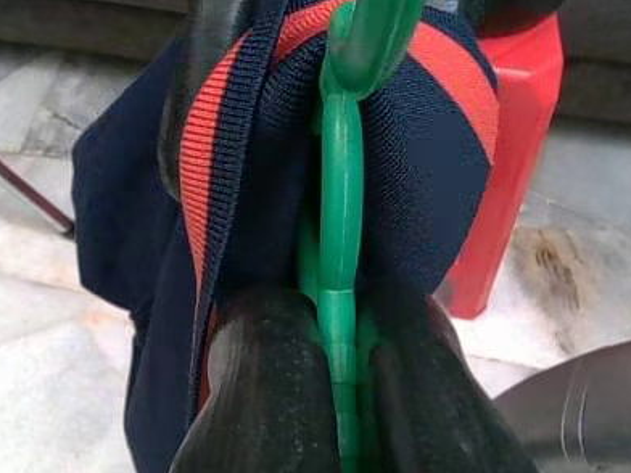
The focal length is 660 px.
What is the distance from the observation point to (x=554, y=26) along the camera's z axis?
0.686m

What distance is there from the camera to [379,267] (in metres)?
0.102

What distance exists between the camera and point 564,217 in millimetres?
1055

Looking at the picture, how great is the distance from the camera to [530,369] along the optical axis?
2.986 ft

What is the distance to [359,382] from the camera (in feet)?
0.252

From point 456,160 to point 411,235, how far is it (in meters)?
0.014

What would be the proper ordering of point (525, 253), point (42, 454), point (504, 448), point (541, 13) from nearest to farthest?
point (504, 448), point (541, 13), point (42, 454), point (525, 253)

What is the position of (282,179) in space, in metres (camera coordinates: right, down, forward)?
(-0.005, -0.008, 0.091)

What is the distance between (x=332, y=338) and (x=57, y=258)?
3.210ft

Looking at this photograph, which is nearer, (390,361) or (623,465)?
(390,361)

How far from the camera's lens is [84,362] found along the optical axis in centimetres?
89.1

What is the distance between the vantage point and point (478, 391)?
68 mm

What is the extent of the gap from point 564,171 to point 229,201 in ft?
3.637

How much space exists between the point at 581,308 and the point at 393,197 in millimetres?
958

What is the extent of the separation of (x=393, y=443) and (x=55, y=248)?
3.311 feet

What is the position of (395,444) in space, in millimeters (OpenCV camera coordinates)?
(8, 20, 62)

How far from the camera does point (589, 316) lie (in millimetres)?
963

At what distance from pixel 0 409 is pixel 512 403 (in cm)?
71.1

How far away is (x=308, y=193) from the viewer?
0.093 metres

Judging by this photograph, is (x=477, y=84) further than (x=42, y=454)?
No

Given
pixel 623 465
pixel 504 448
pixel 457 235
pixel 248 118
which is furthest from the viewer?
pixel 623 465

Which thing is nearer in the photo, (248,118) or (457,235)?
(248,118)

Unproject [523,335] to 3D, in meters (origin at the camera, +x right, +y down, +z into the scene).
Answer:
(0.298, 0.143, 0.940)
